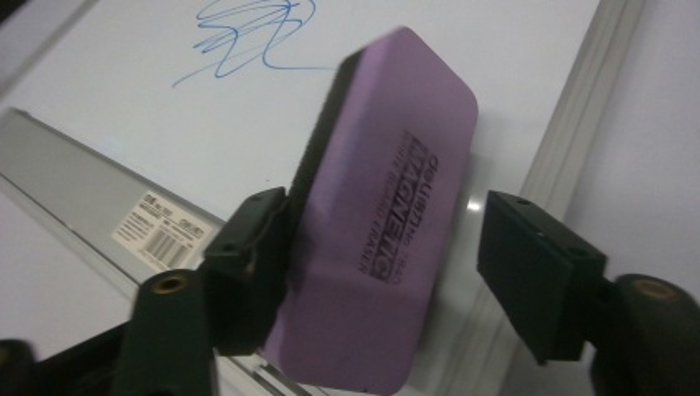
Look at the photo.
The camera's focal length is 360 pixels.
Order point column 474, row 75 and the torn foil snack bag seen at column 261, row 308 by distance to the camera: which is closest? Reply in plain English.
This photo doesn't show any torn foil snack bag.
Could you figure out which of point column 583, row 261 and point column 509, row 164 is farther away? Reply in plain English.
My answer is point column 509, row 164.
closer one? point column 595, row 150 / point column 601, row 325
Reply in plain English.
That's point column 601, row 325.
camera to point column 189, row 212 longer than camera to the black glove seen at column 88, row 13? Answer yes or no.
I can't see the black glove here.
